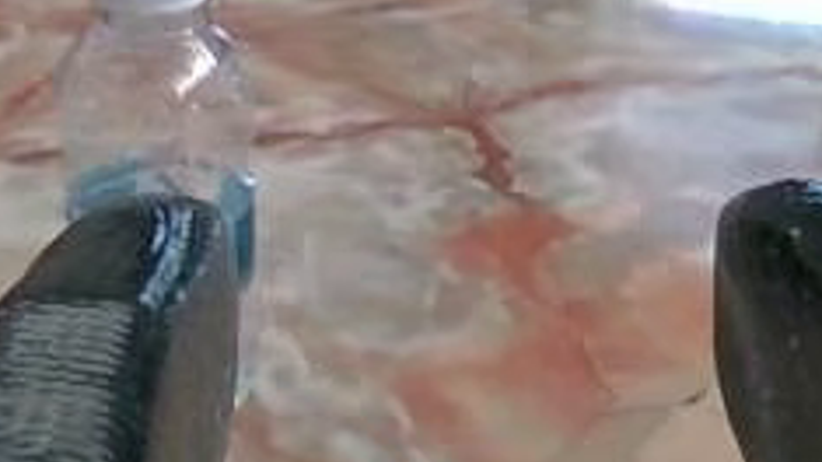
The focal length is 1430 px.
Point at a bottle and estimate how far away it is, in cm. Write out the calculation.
Pixel: (155, 92)
Edge pixels: (66, 148), (251, 140)
Apparent size = √((251 − 66)² + (148 − 140)²) = 185 px
Real size ≈ 4.9 cm
Depth = focal length × real size / apparent size = 1430 × 4.9 / 185 = 37.9 cm
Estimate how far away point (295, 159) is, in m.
0.585
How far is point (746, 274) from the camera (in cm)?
9.9
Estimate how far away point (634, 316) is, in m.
0.467
